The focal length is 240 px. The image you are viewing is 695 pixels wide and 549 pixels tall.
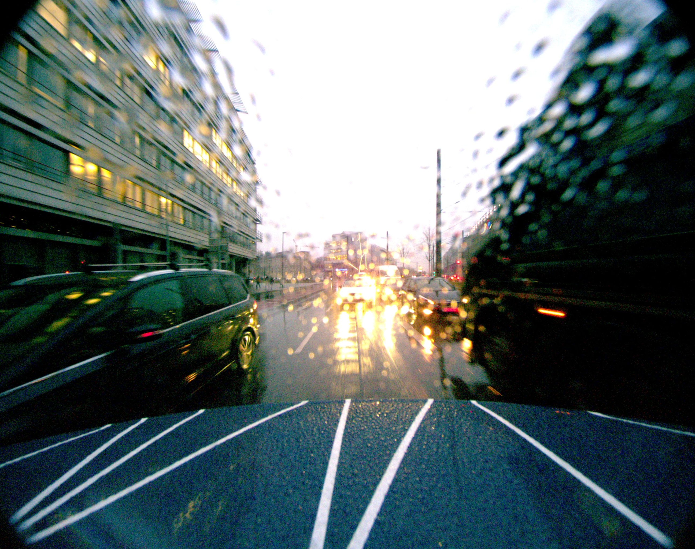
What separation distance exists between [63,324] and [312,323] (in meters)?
6.35

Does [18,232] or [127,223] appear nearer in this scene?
[18,232]

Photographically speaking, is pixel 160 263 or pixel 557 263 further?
pixel 160 263

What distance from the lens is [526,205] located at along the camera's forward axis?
2.36 m

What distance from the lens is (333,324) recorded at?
8.52m

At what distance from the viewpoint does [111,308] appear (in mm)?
2144

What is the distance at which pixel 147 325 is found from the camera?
238cm

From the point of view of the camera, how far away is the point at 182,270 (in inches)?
797

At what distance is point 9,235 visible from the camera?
9.86 m

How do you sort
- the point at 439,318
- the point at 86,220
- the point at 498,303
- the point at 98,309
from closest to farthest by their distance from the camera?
the point at 98,309
the point at 498,303
the point at 439,318
the point at 86,220

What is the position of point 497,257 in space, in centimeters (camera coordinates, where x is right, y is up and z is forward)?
(171, 22, 282)

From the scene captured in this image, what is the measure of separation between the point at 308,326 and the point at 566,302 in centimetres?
710

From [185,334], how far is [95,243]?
1624 cm

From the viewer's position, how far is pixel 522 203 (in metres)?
2.42

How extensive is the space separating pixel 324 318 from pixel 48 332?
25.4 ft

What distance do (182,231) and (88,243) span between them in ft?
22.4

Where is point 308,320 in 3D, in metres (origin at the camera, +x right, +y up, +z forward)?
(-1.55, -1.67, 9.38)

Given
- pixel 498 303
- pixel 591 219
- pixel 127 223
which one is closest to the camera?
pixel 591 219

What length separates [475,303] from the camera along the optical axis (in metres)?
3.39

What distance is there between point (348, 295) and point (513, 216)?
10184 millimetres

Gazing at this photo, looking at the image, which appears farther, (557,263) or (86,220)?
(86,220)

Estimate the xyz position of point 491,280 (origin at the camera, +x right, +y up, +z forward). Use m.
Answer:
(1.74, -0.04, 2.97)

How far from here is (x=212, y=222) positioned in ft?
81.7
